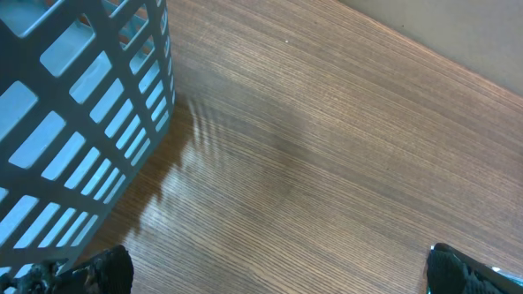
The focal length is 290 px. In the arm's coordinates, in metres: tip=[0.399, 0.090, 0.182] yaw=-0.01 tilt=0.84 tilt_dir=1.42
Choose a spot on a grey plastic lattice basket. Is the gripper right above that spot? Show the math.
Grey plastic lattice basket: at (87, 93)
Where the gripper would land: (249, 266)
Error right in the picture ≈ -0.096 m
Error up in the picture ≈ 0.081 m
Picture right, in the arm's axes = (cos(yaw), sin(yaw)) = (cos(-0.01), sin(-0.01)) = (1.000, -0.010)
Picture up, in the arm's axes = (-sin(yaw), cos(yaw)) = (0.010, 1.000)
Move = error right × picture right + error up × picture up = -0.096 × (1.000, -0.010) + 0.081 × (0.010, 1.000) = (-0.095, 0.082) m
Goal = tip + move = (0.399, 0.090) + (-0.095, 0.082) = (0.304, 0.172) m
Length of the move = √((-0.095)² + 0.082²) = 0.125 m
Lined up (within 0.02 m)? 0.125 ≥ 0.02, so no
